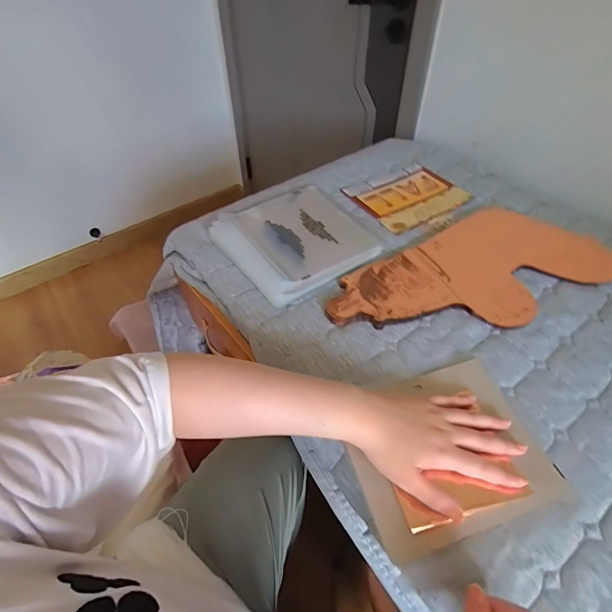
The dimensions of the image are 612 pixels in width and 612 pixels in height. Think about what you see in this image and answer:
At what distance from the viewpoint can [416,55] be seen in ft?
3.105

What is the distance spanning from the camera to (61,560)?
0.862 feet

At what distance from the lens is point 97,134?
1.477 metres

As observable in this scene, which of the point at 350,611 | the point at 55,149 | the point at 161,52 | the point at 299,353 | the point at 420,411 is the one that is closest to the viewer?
the point at 420,411

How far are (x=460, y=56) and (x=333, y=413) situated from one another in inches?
36.05

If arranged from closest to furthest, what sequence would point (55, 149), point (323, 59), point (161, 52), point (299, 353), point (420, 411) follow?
point (420, 411) < point (299, 353) < point (161, 52) < point (55, 149) < point (323, 59)

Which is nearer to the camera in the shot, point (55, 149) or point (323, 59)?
point (55, 149)

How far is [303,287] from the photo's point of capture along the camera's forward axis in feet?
1.823

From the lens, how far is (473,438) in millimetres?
396

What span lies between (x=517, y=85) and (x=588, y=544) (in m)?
0.907

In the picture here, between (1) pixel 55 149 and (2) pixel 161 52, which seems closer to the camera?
(2) pixel 161 52

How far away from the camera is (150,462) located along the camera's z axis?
0.374 m

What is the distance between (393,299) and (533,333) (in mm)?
187

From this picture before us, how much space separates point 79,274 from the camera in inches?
60.67

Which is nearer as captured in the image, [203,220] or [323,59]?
[203,220]

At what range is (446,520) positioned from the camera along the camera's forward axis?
14.25 inches

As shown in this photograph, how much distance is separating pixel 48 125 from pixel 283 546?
59.03 inches

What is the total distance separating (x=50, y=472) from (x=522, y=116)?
107.5 cm

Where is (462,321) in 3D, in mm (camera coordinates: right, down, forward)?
(213, 21, 523)

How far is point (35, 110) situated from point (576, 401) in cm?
161.2

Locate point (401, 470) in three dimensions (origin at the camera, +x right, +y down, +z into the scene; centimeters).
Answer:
(9.1, 15.7, 36.6)

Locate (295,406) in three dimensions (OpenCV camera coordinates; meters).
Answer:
(-0.010, 0.098, 0.377)

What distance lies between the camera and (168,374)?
0.379 meters
